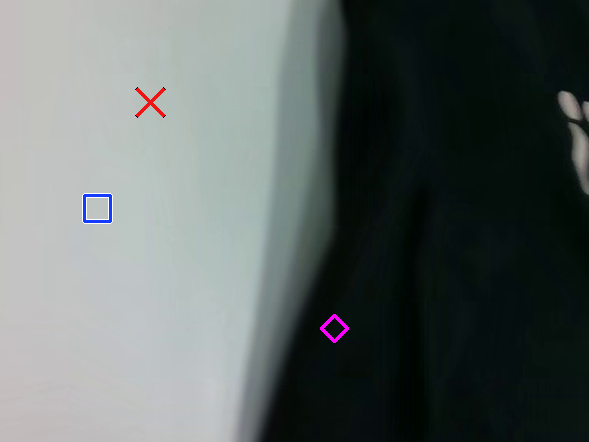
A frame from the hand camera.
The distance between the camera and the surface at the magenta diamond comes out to 0.224 metres.
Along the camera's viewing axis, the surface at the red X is 0.188 metres out.
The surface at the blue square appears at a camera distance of 0.176 metres.
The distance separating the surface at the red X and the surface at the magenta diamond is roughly 0.089 metres.
